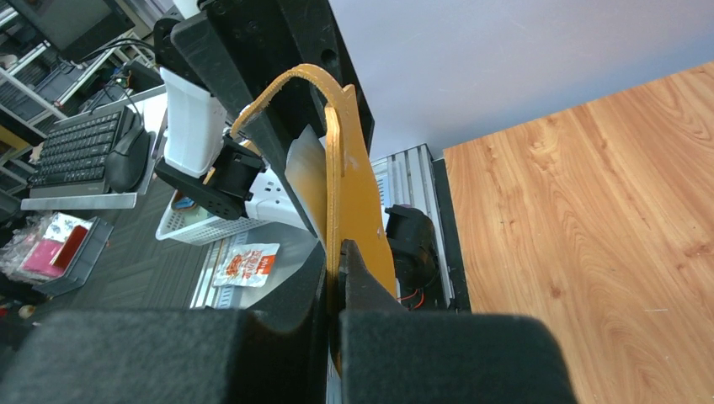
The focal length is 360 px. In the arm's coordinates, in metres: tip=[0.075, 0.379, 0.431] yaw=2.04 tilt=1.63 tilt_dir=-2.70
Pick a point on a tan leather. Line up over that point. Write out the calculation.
Tan leather: at (360, 199)
Spot straight below the gripper: (339, 247)
Offset right in the picture ~ 0.009 m
Offset up in the picture ~ 0.025 m
Picture right, in the arm's axes = (cos(yaw), sin(yaw)) = (cos(2.04), sin(2.04)) = (-0.452, 0.892)
Picture up, in the arm's axes = (-sin(yaw), cos(yaw)) = (-0.892, -0.452)
Move = offset right * picture right + offset up * picture up = 0.009 * (-0.452, 0.892) + 0.025 * (-0.892, -0.452) = (-0.026, -0.003) m
New position = tip + move = (0.075, 0.379) + (-0.026, -0.003) = (0.049, 0.376) m
Length of the move = sqrt((-0.026)**2 + (-0.003)**2) = 0.026 m
Lined up before moving (within 0.02 m)? 0.026 >= 0.02, so no
